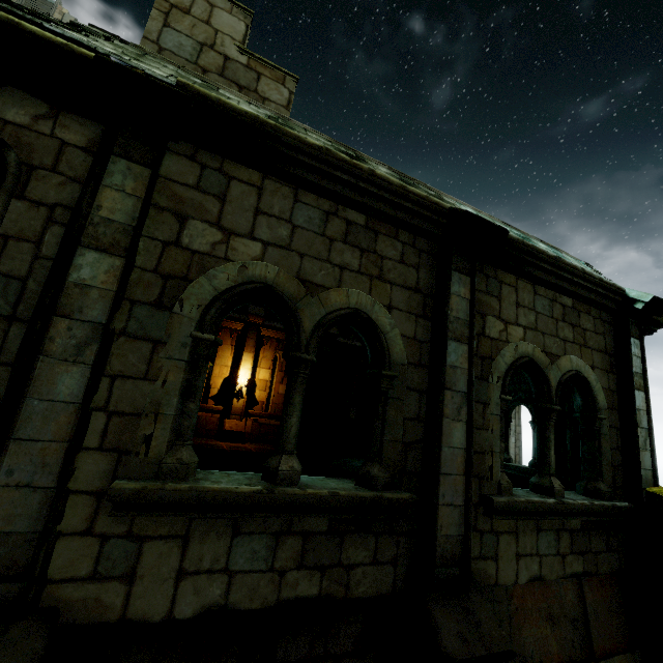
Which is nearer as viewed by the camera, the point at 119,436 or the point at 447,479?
the point at 119,436

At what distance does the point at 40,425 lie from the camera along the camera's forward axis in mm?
2398

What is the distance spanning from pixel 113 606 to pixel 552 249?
8.87 meters

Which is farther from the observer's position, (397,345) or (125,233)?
(397,345)

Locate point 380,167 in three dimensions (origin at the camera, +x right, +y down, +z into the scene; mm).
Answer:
(825, -2751, 5555)

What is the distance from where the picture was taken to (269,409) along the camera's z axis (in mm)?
14859

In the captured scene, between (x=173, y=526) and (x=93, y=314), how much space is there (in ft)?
5.89

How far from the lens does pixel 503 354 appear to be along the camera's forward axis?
4.47 m

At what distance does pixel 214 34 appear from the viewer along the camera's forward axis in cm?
520

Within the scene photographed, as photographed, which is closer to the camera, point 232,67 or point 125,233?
point 125,233

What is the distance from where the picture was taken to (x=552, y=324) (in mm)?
5031

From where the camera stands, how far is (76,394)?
8.24 ft

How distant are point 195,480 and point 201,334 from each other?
1.22 m

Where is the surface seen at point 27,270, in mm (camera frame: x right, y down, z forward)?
(-2383, -475, 2598)

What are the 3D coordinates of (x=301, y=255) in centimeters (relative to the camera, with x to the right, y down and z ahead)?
(-31, -80, 348)

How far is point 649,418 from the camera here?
17.6 feet

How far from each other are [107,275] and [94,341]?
55cm

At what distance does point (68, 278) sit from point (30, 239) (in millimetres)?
445

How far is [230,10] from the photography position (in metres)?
5.38

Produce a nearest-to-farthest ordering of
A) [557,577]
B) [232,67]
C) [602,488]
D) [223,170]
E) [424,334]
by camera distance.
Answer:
[223,170] → [424,334] → [557,577] → [602,488] → [232,67]

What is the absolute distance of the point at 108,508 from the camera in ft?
8.04

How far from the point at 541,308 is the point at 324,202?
364cm

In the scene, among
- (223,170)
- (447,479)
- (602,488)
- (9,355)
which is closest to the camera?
(9,355)
